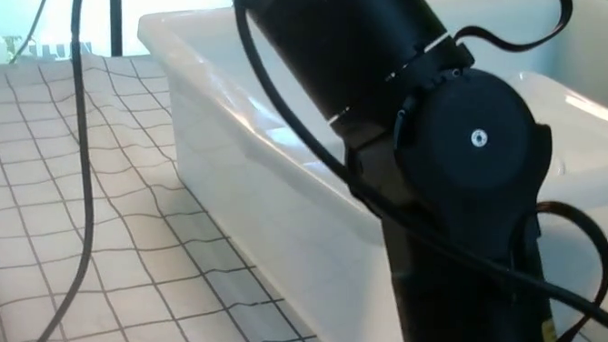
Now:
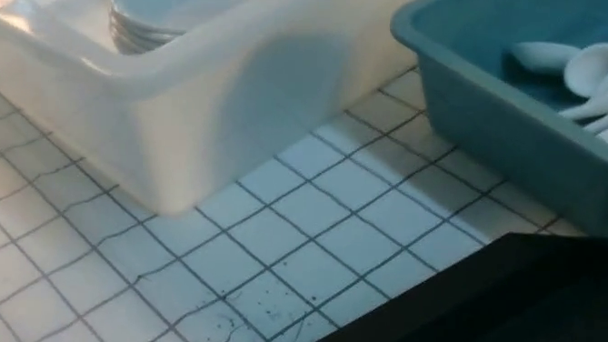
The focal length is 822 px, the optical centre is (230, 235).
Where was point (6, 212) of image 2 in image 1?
[196, 330]
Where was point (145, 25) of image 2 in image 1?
hidden
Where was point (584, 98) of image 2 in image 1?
out of view
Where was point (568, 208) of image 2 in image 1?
out of view
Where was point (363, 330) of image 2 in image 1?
out of view
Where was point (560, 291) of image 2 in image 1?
out of view
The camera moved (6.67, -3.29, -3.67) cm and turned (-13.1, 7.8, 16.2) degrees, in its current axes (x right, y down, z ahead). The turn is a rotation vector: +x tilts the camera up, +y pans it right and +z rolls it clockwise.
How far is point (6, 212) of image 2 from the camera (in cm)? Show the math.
Same point in image 1: (196, 330)
Lens distortion: small
Without the rotation = (196, 330) rotated by (13.1, -7.8, -16.2) degrees = (85, 165)
Shift in x = 85 - 6 = 79 px
Pixels from centre = 85 - 230 = -145 px
Depth = (focal length * move right - pixels from centre * move ahead) / shift = (822 * 6.67 - (-145) * (-3.67)) / 79 = (5482.74 - 532.15) / 79 = 4950.59 / 79 = 62.7 cm
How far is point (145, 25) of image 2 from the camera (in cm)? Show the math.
Same point in image 1: hidden, so can't triangulate
Estimated depth ≈ 56.6 cm
